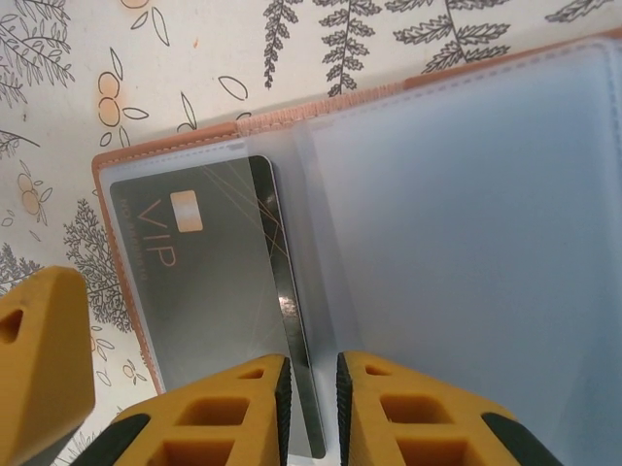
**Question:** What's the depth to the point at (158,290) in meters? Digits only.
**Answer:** 0.123

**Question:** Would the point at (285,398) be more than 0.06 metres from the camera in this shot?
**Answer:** yep

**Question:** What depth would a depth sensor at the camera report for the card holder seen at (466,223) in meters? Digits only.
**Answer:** 0.082

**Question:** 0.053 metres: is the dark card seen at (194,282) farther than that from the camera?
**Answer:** yep

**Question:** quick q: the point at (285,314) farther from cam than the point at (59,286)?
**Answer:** yep

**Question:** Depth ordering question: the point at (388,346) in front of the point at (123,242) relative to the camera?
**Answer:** yep

